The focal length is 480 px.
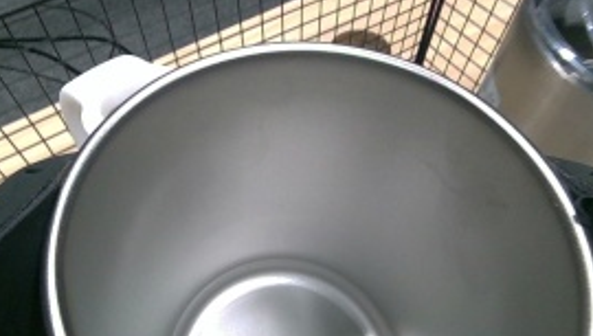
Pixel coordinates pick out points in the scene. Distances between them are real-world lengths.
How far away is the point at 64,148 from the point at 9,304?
0.967 feet

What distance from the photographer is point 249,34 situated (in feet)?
1.314

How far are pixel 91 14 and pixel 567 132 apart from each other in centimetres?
147.1

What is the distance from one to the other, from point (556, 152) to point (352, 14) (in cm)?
29.1

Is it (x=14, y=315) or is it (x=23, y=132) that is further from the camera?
(x=23, y=132)

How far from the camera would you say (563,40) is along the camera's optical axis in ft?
0.481

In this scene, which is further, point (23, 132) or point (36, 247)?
point (23, 132)

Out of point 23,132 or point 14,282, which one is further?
point 23,132

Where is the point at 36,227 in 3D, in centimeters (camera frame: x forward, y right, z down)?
(6.9, -3.9, 0.9)

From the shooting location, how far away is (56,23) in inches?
53.54

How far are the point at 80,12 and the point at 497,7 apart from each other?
1296 mm

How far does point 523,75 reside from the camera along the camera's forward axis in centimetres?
15.4

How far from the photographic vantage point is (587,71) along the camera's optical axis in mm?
139

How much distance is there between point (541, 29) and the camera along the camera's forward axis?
0.147m

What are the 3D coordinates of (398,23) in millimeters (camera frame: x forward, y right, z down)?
(407, 86, -124)

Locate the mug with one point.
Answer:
(317, 251)

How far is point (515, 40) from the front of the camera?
157 mm

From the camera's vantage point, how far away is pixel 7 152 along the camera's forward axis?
329 mm
